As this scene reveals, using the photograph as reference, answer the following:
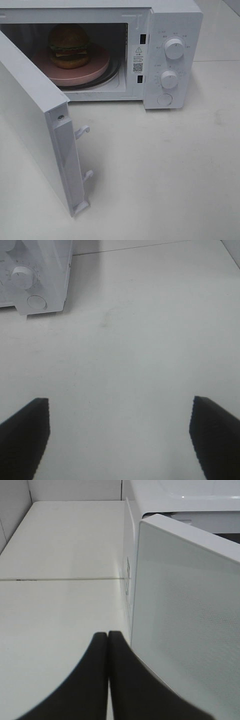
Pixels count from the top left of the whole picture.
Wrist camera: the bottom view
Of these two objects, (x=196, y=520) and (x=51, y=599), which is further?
(x=51, y=599)

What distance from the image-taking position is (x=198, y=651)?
30.3 centimetres

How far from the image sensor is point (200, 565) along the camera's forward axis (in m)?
0.248

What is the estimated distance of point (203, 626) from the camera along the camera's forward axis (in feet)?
0.918

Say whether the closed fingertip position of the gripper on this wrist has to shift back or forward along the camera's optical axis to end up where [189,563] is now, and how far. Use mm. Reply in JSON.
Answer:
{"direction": "forward", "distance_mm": 136}

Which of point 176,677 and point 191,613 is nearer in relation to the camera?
point 191,613

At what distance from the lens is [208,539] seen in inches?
9.64

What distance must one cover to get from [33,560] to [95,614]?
0.977 ft

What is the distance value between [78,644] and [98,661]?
397 mm

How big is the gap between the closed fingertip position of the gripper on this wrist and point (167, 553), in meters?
0.180

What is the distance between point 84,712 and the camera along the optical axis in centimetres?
6.1

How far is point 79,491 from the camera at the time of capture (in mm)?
1043

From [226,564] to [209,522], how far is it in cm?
10.0

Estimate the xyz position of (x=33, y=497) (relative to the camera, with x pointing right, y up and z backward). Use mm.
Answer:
(-372, 441, -1038)

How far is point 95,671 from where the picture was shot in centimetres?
8.4

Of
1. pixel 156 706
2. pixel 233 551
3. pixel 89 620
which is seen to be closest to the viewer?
pixel 156 706

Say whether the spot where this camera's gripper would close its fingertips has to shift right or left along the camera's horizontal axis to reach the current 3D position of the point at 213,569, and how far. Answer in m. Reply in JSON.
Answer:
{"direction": "right", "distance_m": 0.094}

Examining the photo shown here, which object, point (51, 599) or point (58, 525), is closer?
point (51, 599)

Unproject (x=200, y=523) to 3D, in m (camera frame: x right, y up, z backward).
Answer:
(0.097, 0.093, -0.303)

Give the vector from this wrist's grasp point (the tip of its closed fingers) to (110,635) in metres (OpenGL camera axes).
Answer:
(0.001, 0.010, 0.009)

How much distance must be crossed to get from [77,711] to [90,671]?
0.074ft

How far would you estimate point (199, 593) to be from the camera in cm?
26.6

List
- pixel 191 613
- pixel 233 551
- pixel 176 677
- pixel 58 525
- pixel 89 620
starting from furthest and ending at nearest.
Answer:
pixel 58 525
pixel 89 620
pixel 176 677
pixel 191 613
pixel 233 551

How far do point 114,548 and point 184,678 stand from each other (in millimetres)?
515

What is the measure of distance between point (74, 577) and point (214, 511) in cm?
42.5

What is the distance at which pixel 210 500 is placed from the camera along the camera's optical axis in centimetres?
31.2

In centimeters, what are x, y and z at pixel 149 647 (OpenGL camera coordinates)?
(4.5, -7.2, -38.4)
